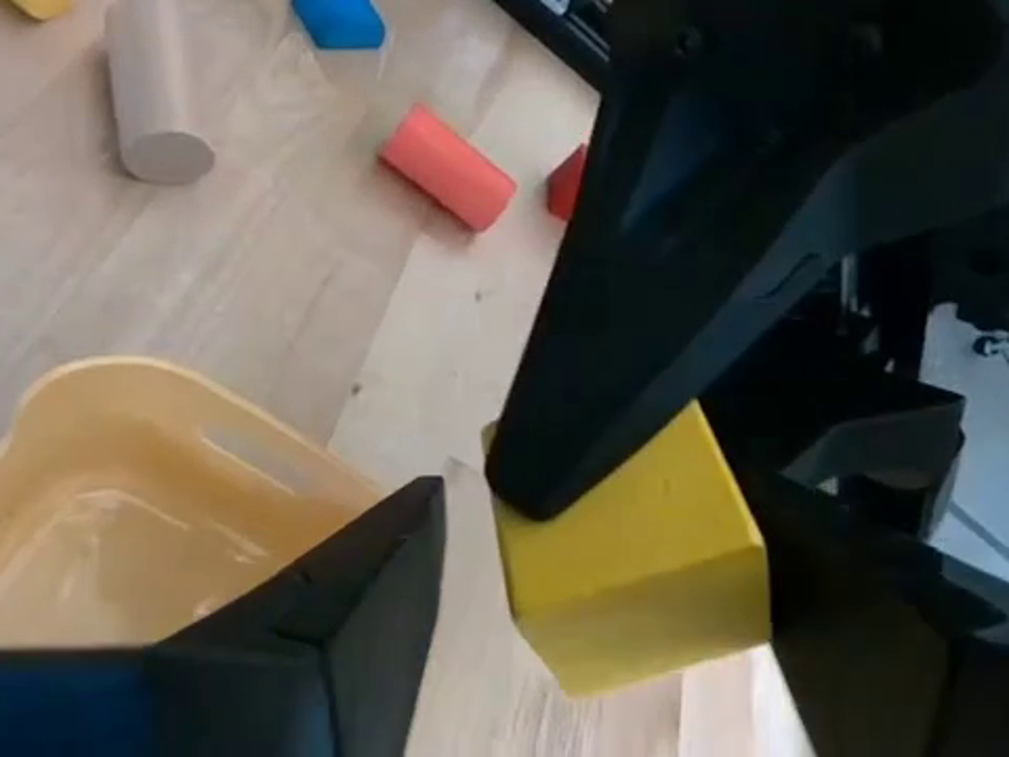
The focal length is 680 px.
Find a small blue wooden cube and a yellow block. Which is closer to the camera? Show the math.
Small blue wooden cube: pixel (337, 34), depth ≈ 31.8 cm
Yellow block: pixel (635, 575), depth ≈ 7.7 cm
Depths: 7.7 < 31.8
Answer: yellow block
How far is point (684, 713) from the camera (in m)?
0.30
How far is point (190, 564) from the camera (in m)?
0.20
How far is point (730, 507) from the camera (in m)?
0.08
